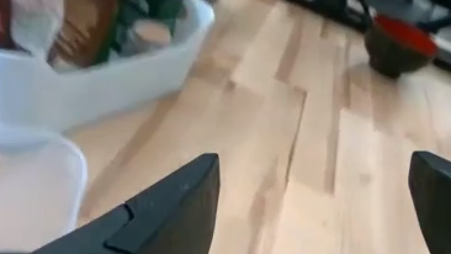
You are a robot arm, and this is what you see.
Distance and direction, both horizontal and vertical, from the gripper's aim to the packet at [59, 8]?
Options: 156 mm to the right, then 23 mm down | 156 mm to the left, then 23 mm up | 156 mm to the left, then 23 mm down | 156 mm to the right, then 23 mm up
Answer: 156 mm to the left, then 23 mm up
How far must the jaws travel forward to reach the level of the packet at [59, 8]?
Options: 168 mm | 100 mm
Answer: 168 mm
